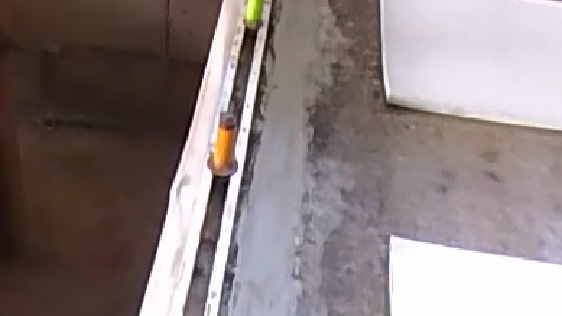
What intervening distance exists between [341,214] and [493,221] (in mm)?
111

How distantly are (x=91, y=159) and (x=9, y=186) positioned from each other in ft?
1.255

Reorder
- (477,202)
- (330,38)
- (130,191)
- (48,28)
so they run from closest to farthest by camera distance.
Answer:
(477,202) → (330,38) → (48,28) → (130,191)

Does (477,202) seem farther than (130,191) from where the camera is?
No

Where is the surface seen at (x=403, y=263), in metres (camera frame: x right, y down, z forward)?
(0.082, 0.070, 0.566)

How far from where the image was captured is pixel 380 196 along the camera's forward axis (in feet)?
2.062

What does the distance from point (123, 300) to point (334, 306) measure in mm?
1065

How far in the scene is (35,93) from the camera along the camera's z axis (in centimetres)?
180.5

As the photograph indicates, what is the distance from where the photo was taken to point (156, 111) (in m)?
1.830

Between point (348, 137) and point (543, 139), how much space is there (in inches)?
6.66

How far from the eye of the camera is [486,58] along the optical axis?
0.784 m

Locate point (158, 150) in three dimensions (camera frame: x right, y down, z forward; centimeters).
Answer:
(-27.9, -1.6, 187.6)

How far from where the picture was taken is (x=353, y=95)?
0.713m

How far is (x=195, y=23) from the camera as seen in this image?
5.600 ft

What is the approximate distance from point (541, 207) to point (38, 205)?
152.6cm

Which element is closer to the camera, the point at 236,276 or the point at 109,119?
the point at 236,276

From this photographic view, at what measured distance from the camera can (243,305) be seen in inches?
21.02

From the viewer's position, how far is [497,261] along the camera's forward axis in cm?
57.6

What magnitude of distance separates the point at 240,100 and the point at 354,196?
11.6cm

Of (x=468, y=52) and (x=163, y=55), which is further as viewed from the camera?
(x=163, y=55)

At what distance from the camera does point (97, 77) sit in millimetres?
1788

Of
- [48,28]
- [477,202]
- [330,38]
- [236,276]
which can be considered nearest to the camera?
[236,276]

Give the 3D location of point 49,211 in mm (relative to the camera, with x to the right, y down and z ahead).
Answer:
(-552, 128, 1959)
